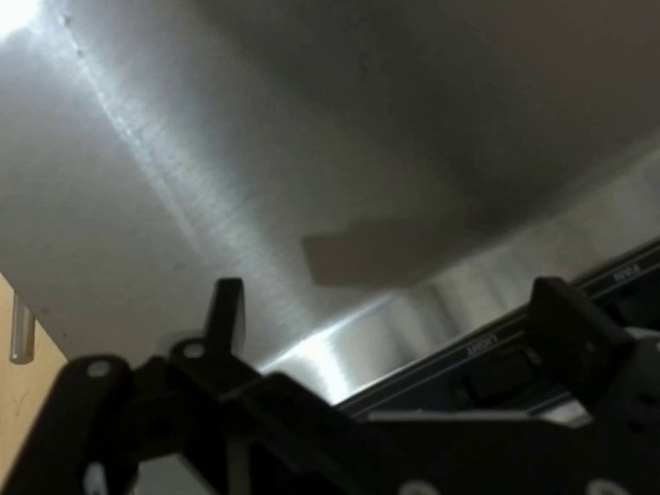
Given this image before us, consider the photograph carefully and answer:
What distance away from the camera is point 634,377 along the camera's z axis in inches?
4.08

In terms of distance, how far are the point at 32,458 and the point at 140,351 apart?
0.428 ft

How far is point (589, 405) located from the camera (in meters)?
0.137

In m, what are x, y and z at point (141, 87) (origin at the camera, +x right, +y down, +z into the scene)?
(-0.053, -0.045, 0.148)

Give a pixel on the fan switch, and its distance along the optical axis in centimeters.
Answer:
(658, 298), 15.5 centimeters

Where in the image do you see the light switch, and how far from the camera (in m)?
[502, 376], 0.169 m

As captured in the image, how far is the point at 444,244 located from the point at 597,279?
0.154 ft

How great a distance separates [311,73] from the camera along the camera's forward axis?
0.150 metres

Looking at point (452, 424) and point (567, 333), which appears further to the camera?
point (567, 333)

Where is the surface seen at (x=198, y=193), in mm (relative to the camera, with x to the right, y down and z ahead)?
(-42, -17, 169)

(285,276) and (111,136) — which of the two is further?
(285,276)

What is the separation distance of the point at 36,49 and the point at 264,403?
0.117m

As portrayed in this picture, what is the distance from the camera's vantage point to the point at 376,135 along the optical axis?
0.536 feet

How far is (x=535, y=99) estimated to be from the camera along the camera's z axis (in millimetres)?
162

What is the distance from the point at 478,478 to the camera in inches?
3.32

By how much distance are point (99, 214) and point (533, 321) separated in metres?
0.140

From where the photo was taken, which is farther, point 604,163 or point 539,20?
point 604,163

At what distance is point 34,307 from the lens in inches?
7.51

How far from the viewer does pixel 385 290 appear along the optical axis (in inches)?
7.80
